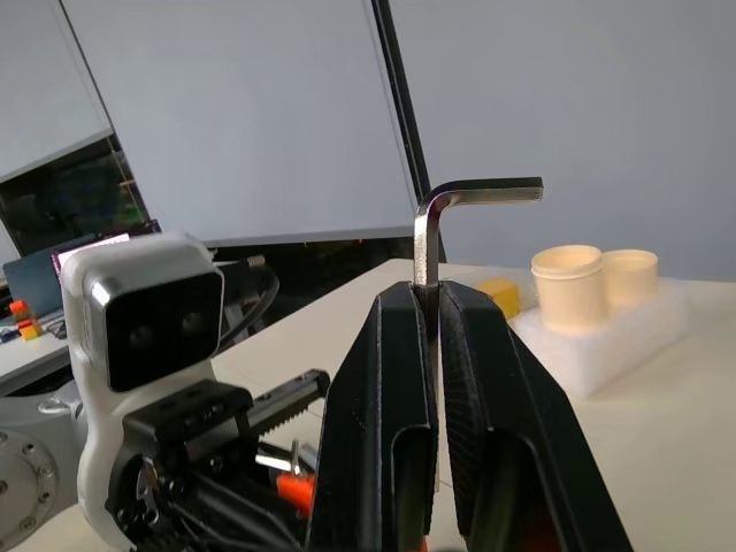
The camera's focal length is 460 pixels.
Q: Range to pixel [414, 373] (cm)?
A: Approx. 6.5 centimetres.
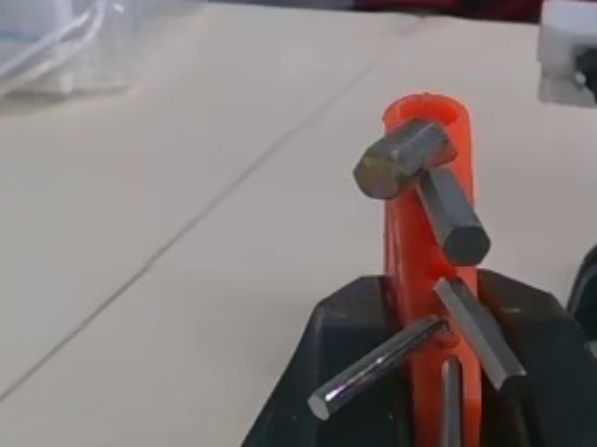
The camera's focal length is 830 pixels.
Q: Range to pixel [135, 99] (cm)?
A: Approx. 58.4 centimetres.
